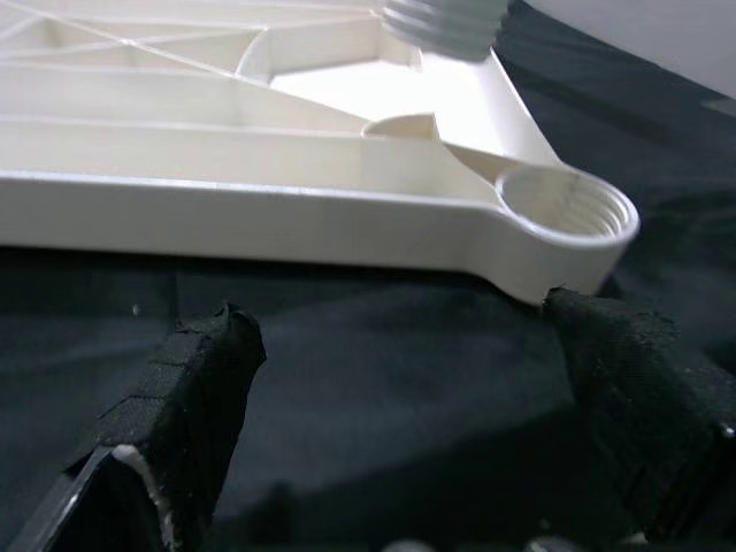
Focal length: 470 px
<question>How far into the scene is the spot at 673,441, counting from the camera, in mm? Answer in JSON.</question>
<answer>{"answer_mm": 65}</answer>
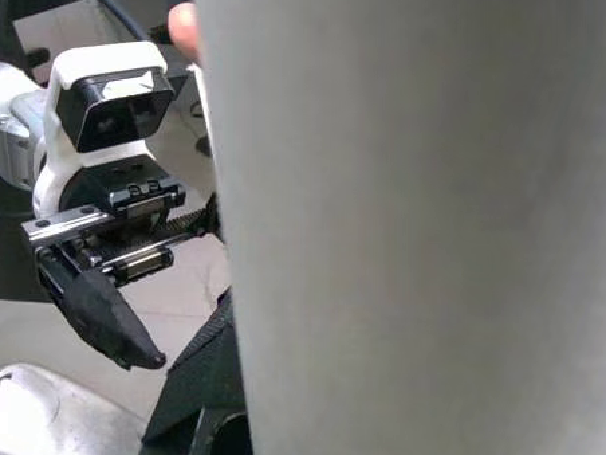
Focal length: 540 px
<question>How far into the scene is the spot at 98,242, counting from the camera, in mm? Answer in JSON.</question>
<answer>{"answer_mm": 249}</answer>
